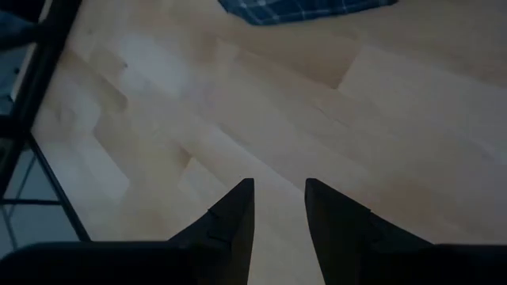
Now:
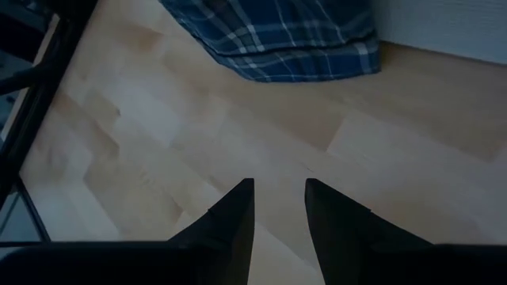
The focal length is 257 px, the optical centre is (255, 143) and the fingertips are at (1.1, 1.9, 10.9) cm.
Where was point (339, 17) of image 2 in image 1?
out of view
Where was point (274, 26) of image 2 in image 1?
out of view
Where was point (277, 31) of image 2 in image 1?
out of view
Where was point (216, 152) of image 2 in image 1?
[225, 99]
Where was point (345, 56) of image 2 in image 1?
out of view
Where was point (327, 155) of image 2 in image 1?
[339, 95]
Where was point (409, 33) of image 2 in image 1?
out of view
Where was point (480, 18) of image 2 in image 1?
out of view
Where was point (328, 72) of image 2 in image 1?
[341, 4]
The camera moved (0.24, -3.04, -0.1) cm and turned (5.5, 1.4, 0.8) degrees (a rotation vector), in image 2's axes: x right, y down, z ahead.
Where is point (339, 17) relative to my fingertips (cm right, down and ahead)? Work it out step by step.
In image 1: out of view, so can't triangulate
Depth by eye ≈ 16.7 cm
Right of the camera = (x - centre x) * depth / focal length = (339 - 255) * 16.7 / 257 = 5.5 cm
Down from the camera = (y - centre y) * depth / focal length = (17 - 143) * 16.7 / 257 = -8.2 cm
From the fingertips = (right, down, depth) - fingertips = (5.5, -8.2, 16.7) - (1.1, 1.9, 10.9) = (4.4, -10.1, 5.8) cm
Is that point where the fingertips would close? no
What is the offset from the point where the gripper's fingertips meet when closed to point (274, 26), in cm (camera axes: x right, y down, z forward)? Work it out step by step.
In image 1: out of view, so can't triangulate
Depth by eye ≈ 18.2 cm
Right of the camera = (x - centre x) * depth / focal length = (274 - 255) * 18.2 / 257 = 1.3 cm
Down from the camera = (y - centre y) * depth / focal length = (26 - 143) * 18.2 / 257 = -8.3 cm
From the fingertips = (right, down, depth) - fingertips = (1.3, -8.3, 18.2) - (1.1, 1.9, 10.9) = (0.2, -10.2, 7.3) cm
Is that point where the fingertips would close? no
